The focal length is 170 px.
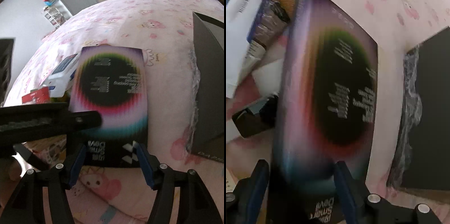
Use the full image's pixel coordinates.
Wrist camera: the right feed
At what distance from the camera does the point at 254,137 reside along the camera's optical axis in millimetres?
119

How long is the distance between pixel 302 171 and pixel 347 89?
0.07 metres

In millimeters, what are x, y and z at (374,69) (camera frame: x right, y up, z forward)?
(36, 40, 162)

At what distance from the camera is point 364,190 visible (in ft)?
0.29

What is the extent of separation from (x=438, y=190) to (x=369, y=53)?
153mm

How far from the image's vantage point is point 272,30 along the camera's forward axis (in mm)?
140

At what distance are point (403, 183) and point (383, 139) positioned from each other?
0.06m

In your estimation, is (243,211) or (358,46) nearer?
(243,211)

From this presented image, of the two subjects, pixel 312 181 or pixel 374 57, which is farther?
pixel 374 57

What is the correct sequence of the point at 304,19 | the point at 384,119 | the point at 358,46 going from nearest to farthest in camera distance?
the point at 304,19
the point at 358,46
the point at 384,119

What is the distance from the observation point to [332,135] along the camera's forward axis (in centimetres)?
11.4

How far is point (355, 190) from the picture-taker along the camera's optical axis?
86mm

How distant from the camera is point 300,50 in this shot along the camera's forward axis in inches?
3.89

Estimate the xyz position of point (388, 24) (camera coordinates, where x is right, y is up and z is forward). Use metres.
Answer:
(0.092, 0.145, 0.258)

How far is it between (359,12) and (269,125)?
7.88 inches

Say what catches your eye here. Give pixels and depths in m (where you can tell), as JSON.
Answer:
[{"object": "open dark storage box", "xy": [442, 117], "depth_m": 0.182}, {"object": "rainbow ring", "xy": [326, 94]}]

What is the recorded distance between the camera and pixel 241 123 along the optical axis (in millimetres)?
105

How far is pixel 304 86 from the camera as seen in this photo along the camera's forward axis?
0.321 ft
